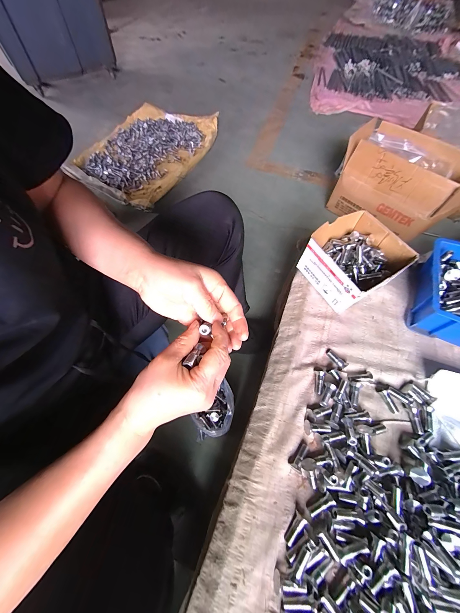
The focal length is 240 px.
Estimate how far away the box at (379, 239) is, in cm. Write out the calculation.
Endpoints: (314, 289), (386, 227)
Physical size: about 18.1 cm
Size in the image = sqrt((386 - 314)^2 + (289 - 227)^2) = 95 px
Depth = focal length * physical size / size in the image = 240 * 18.1 / 95 = 45.7 cm
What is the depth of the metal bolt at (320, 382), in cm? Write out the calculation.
Endpoints: (319, 369), (319, 395)
Physical size: about 4.1 cm
Size in the image = 395 - 369 = 26 px
Depth = focal length * physical size / size in the image = 240 * 4.1 / 26 = 37.8 cm
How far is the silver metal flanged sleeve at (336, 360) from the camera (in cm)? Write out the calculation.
Endpoints: (325, 350), (345, 368)
Physical size: about 4.4 cm
Size in the image = sqrt((345 - 325)^2 + (368 - 350)^2) = 27 px
Depth = focal length * physical size / size in the image = 240 * 4.4 / 27 = 39.1 cm
